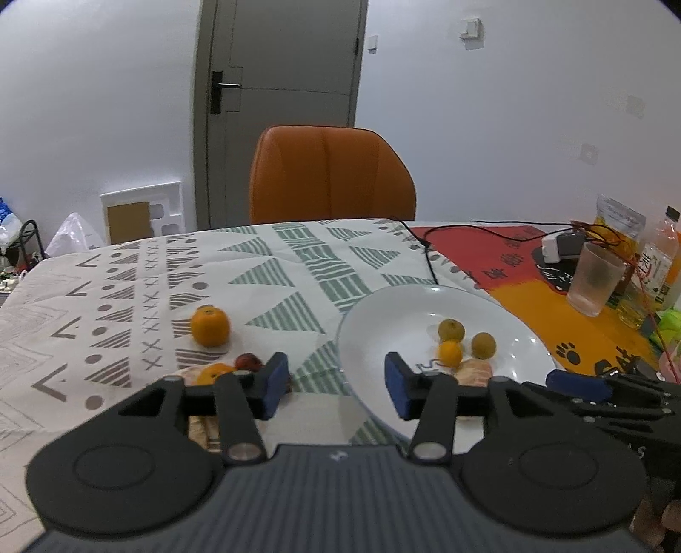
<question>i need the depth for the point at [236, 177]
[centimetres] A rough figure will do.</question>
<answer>Roughly 156 cm.</answer>
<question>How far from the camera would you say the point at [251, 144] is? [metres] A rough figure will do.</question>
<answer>1.50 m, roughly.</answer>
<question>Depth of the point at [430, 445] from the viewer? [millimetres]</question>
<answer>The camera is 62 mm from the point at [430, 445].</answer>
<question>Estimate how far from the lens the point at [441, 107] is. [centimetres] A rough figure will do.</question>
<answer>The depth is 104 cm.</answer>
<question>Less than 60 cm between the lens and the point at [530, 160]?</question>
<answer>no</answer>
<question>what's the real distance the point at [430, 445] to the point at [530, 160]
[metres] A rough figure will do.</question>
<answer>That's roughly 0.97 m.</answer>
